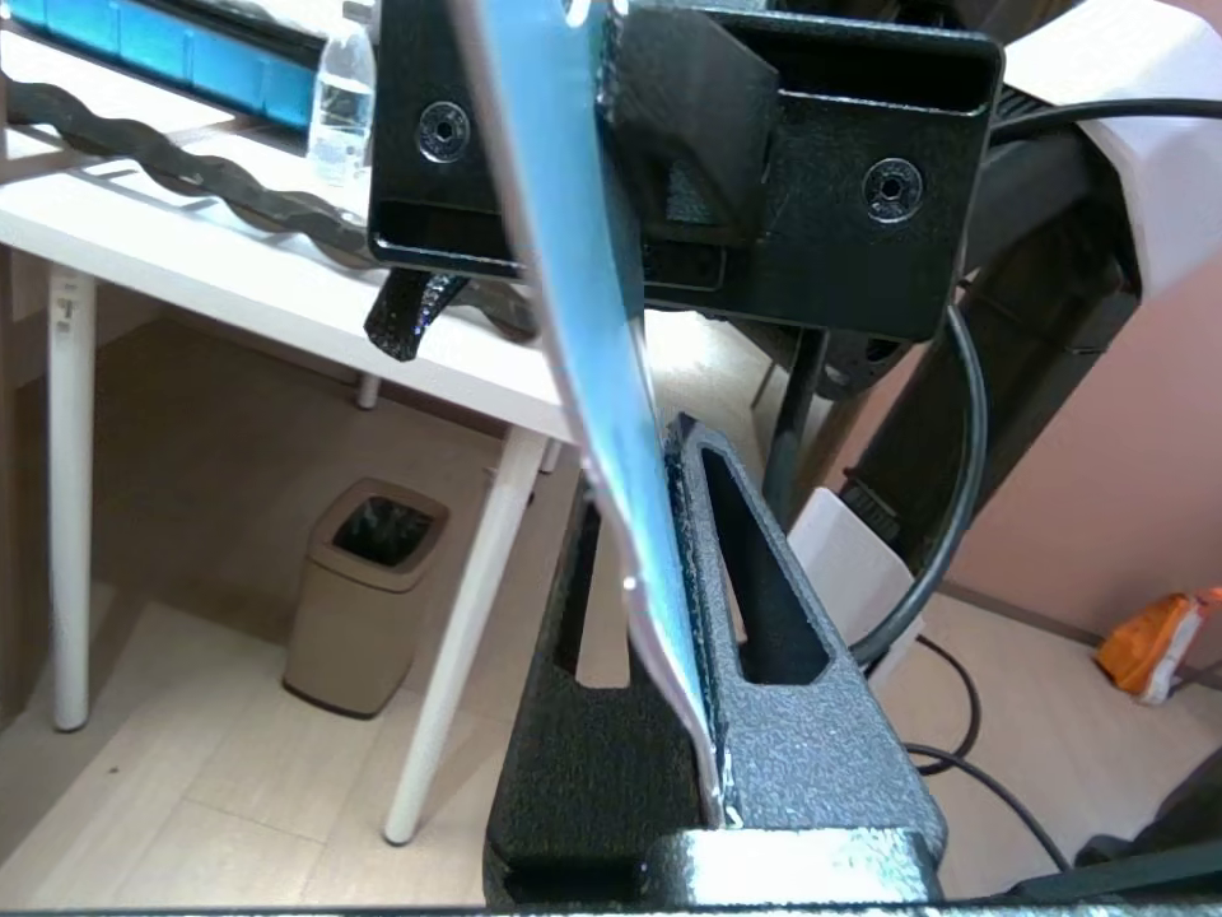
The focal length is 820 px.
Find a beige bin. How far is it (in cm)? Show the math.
Pixel: (376, 533)
Opposite edges: (337, 711), (390, 484)
Size in the image = sqrt((390 - 337)^2 + (711 - 484)^2) = 233 px
Actual size: about 35.2 cm
Distance from the camera = focal length * actual size / size in the image = 820 * 35.2 / 233 = 123.9 cm
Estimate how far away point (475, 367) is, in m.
0.726
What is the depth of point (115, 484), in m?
1.484
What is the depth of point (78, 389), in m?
0.823
